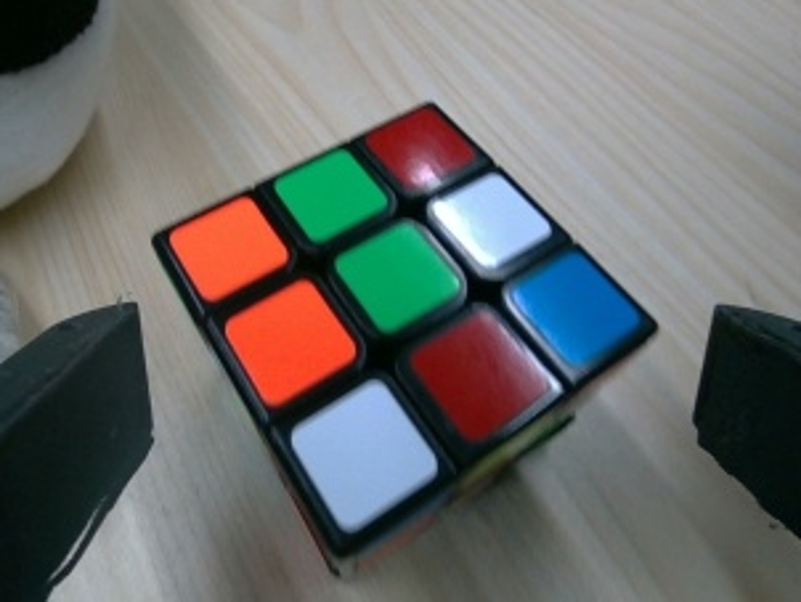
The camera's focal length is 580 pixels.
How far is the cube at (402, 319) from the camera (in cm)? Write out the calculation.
Actual size ≈ 6.0 cm
Endpoints: (248, 405), (564, 231)
Size in the image = sqrt((564 - 248)^2 + (405 - 231)^2) = 361 px
Distance = focal length * actual size / size in the image = 580 * 6.0 / 361 = 9.6 cm
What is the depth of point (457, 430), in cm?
8.3
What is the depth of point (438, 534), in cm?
12.1
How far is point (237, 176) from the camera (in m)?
0.17
